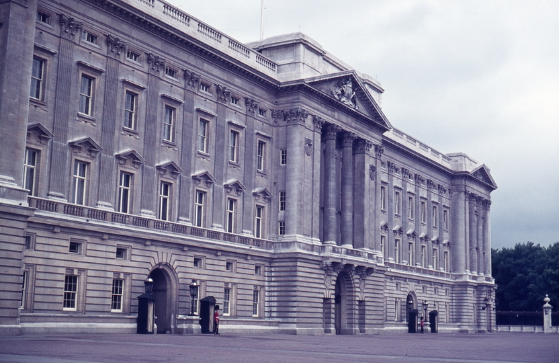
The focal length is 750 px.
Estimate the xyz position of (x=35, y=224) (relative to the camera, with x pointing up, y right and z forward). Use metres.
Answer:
(-2.31, -13.21, 40.56)

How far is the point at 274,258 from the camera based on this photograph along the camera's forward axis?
6162 centimetres

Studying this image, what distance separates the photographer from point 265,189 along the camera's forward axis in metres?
62.2

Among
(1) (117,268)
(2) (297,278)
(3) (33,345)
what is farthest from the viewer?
(2) (297,278)

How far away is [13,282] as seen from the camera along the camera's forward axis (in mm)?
36781

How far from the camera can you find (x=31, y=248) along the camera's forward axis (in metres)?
40.4

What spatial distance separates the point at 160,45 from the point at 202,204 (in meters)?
11.9

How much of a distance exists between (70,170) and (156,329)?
13082mm

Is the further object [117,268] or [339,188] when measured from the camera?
[339,188]

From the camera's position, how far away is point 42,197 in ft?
136

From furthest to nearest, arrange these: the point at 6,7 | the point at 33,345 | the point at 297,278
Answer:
the point at 297,278 → the point at 6,7 → the point at 33,345

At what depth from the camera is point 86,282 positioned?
43.9 m

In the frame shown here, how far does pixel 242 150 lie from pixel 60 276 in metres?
21.6

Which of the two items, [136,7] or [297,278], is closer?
[136,7]

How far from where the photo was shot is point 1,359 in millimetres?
19922

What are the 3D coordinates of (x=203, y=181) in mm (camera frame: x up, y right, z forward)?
(-25, -5564, 55219)

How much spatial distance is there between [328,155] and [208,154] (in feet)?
50.1

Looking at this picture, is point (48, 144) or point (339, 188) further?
point (339, 188)

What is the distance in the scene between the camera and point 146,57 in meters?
50.8

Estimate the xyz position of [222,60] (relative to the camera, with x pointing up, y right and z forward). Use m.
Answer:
(9.25, -4.38, 57.22)

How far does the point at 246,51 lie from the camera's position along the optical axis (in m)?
61.3

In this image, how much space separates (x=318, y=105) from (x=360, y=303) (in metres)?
19.4

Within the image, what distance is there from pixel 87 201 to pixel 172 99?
1107cm
